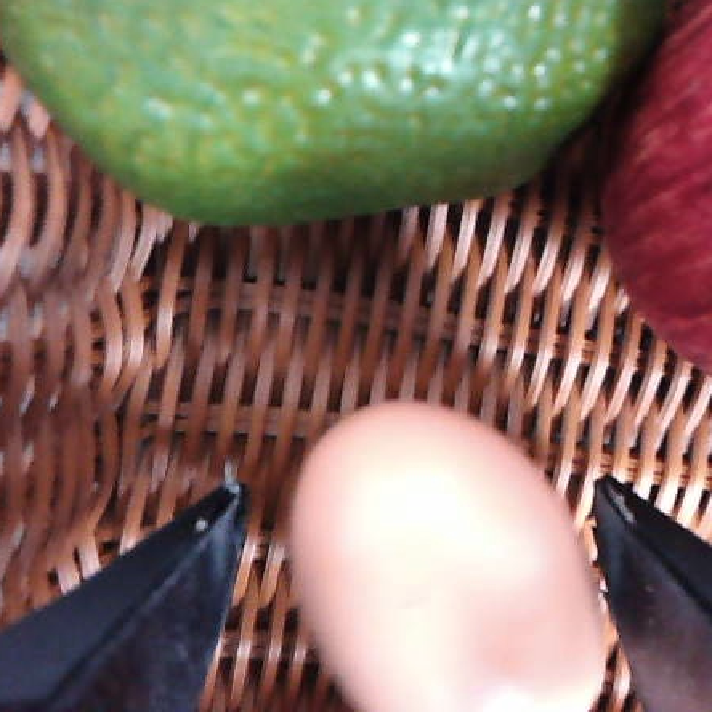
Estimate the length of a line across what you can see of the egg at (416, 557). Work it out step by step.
True size ≈ 4.3 cm
Edges: (291, 557), (586, 557)
Apparent size = 586 - 291 = 295 px
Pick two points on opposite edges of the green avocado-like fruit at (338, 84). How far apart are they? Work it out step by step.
True size ≈ 7.0 cm
Edges: (26, 84), (614, 84)
Apparent size = 614 - 26 = 588 px
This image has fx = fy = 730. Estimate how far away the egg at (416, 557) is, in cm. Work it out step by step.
Distance from the camera = focal length * true size / apparent size = 730 * 4.3 / 295 = 10.6 cm
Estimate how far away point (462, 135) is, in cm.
8.6
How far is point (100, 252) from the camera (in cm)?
11.5
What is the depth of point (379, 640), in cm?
10.1
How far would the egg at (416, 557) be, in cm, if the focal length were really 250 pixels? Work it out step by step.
Distance from the camera = focal length * true size / apparent size = 250 * 4.3 / 295 = 3.6 cm
